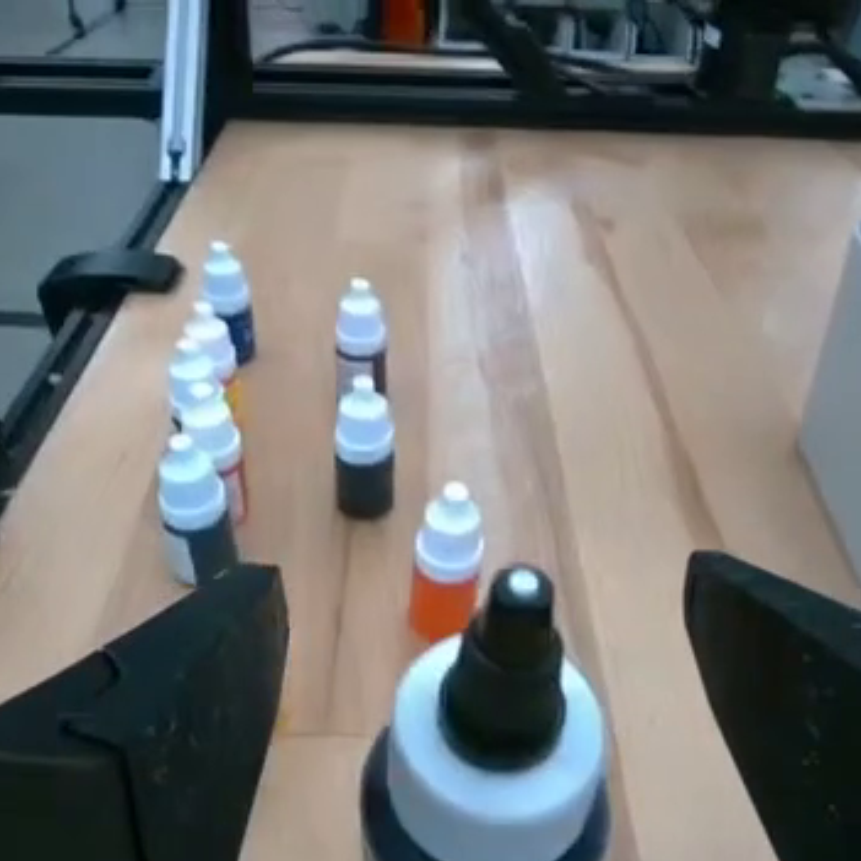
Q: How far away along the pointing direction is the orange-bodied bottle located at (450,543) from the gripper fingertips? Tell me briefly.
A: 8.6 cm more.
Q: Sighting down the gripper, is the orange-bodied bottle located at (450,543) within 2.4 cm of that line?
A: no
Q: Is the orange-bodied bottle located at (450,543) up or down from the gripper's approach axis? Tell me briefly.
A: Go down.
